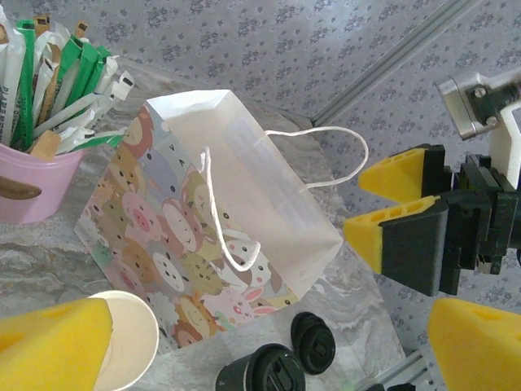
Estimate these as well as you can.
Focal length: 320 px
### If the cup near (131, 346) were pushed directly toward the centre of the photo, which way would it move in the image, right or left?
right

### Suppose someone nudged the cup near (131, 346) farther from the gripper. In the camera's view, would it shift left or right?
left

